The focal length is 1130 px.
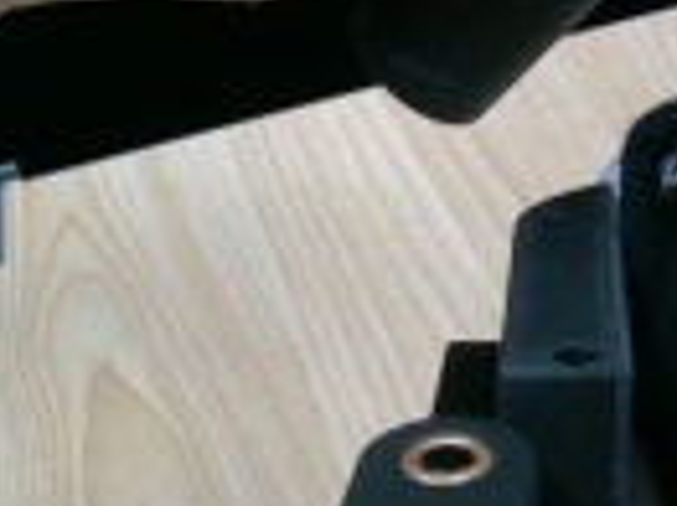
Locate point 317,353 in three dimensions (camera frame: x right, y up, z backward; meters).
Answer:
(-0.004, -0.028, -0.320)

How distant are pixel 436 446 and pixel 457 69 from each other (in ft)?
0.227

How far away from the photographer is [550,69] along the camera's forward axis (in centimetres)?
40.9

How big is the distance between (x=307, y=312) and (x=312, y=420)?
4.1cm

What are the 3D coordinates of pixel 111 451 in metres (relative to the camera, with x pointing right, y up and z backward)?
(-0.056, -0.050, -0.306)

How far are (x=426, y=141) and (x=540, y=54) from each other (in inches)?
9.26

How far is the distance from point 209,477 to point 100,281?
87mm

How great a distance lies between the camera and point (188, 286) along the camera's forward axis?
35.0 centimetres

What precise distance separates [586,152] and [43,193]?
0.179m

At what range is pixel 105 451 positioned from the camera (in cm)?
30.6

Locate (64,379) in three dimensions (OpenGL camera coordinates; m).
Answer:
(-0.072, -0.034, -0.329)

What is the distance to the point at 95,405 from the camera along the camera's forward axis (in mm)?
319

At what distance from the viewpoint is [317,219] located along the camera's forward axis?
364mm

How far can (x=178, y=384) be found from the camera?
0.320 metres

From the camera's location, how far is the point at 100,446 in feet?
1.013

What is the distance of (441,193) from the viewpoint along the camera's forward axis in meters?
0.363

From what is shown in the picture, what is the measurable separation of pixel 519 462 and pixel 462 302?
0.241 metres

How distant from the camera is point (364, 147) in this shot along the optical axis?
1.273 feet
